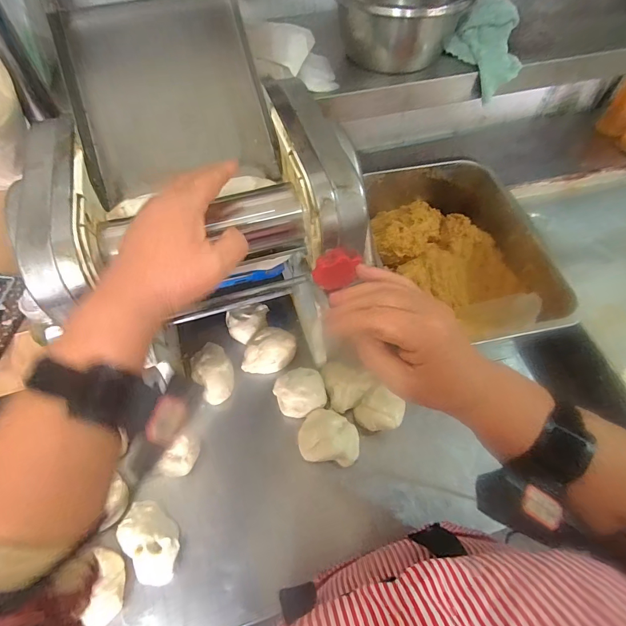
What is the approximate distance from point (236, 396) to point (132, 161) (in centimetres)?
36.0

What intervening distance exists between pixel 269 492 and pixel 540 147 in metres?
1.085

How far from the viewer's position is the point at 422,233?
634mm

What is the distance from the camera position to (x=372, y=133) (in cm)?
94.5

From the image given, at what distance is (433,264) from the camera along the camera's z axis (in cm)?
63.9

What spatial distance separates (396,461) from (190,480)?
0.293m

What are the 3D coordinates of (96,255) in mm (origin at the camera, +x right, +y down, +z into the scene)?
(-177, -47, 313)

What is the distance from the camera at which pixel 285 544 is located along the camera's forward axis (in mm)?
527

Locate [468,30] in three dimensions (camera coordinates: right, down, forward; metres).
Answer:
(0.230, -0.418, 0.567)

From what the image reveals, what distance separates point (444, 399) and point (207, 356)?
1.348ft

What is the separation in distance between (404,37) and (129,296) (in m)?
0.521

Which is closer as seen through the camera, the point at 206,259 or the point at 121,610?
the point at 206,259

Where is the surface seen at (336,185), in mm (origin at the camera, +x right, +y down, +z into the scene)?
(20, -110, 332)

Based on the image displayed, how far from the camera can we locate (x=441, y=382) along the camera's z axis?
0.272 meters

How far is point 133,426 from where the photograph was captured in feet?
0.819

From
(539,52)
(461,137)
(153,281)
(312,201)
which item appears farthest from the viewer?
(461,137)

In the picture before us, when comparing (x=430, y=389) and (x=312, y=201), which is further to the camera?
(x=312, y=201)

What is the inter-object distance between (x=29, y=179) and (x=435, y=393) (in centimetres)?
37.9

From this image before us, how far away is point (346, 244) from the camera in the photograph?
1.209ft

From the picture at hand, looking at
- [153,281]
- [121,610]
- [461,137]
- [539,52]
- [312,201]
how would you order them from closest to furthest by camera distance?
[153,281]
[312,201]
[121,610]
[539,52]
[461,137]

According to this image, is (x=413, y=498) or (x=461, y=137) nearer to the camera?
(x=413, y=498)

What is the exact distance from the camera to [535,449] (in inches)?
11.07

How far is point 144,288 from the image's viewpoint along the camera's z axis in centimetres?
24.0
